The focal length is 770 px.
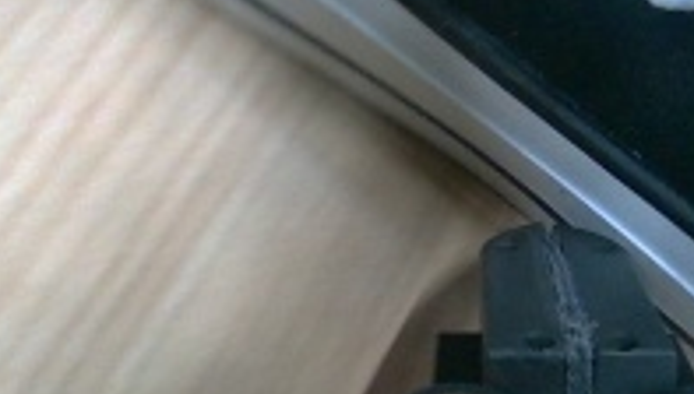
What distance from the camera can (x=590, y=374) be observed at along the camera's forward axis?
2.88 inches

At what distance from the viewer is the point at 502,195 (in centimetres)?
11.9

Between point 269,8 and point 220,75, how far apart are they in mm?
14

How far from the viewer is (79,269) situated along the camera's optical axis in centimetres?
12.1

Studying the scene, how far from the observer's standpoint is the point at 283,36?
0.131 meters

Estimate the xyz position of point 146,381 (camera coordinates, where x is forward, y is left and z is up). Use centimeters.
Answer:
(11.3, 2.8, -2.6)

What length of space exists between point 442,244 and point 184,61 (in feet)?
0.177

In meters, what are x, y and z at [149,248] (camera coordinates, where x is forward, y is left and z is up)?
(0.122, 0.029, -0.008)

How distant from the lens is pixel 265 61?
0.440 feet

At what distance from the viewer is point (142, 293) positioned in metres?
0.119

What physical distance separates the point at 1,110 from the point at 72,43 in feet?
0.052

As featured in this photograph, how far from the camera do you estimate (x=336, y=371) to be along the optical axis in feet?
0.361

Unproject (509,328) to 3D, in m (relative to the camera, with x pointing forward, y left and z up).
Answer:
(0.078, -0.017, -0.014)

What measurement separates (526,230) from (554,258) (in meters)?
0.016

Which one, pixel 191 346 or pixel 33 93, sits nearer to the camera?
pixel 191 346

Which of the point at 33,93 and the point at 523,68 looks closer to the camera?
the point at 523,68

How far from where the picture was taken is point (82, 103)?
134mm

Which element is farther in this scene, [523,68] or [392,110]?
[392,110]

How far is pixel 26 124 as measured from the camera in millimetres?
134

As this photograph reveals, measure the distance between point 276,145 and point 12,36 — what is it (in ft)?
0.164

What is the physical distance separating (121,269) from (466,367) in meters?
0.059
